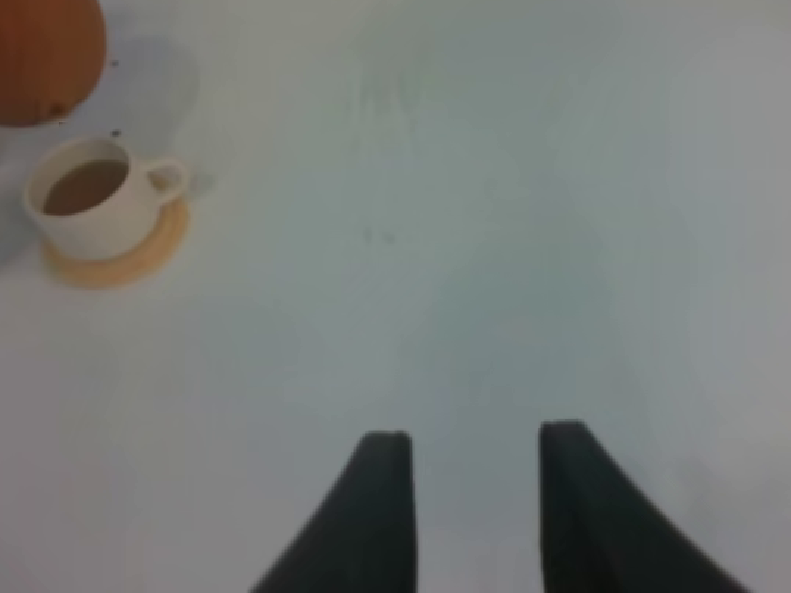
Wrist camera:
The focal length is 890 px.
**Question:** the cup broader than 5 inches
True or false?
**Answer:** false

